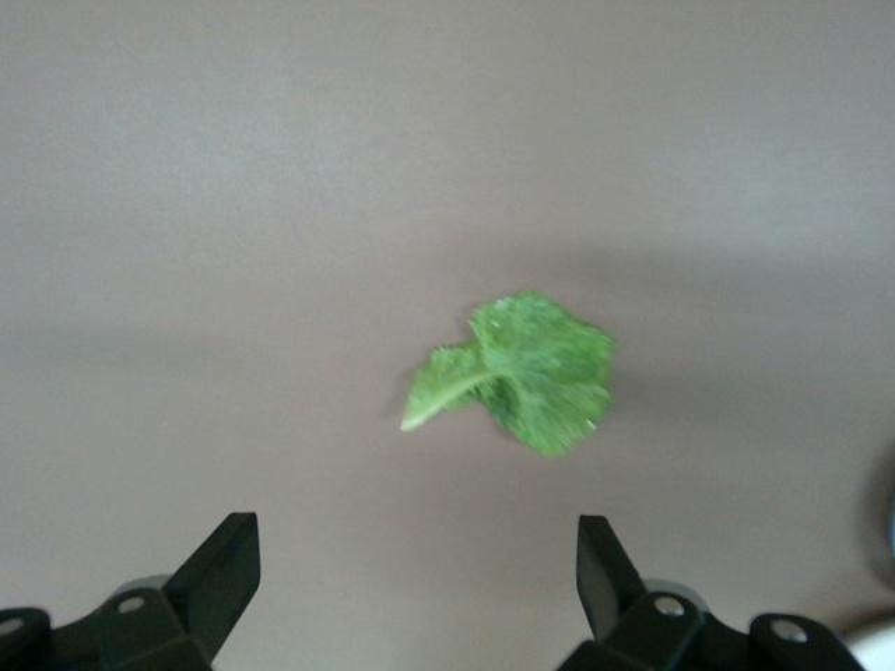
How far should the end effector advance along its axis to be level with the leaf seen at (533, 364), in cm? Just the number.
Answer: 26.5
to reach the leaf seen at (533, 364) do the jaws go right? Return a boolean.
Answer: true
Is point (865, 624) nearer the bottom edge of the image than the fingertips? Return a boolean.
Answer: true
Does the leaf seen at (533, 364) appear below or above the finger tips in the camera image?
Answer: above
